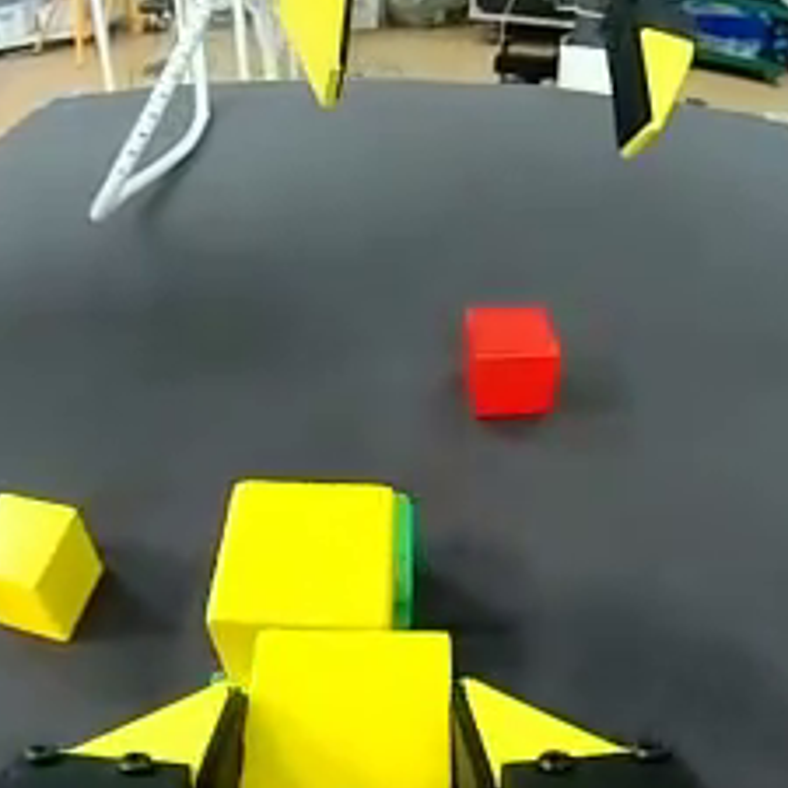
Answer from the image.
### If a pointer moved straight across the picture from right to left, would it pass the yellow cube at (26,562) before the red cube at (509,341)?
no

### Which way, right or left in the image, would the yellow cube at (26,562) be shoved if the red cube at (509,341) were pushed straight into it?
left

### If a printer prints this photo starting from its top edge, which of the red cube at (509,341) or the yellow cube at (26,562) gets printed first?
the red cube

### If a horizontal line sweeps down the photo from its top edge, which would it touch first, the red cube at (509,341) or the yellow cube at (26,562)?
the red cube

